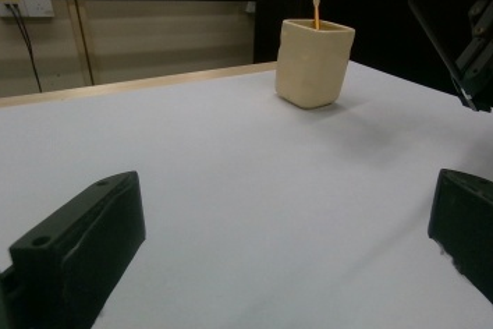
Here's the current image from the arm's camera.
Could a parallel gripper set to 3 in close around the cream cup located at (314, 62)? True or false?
False
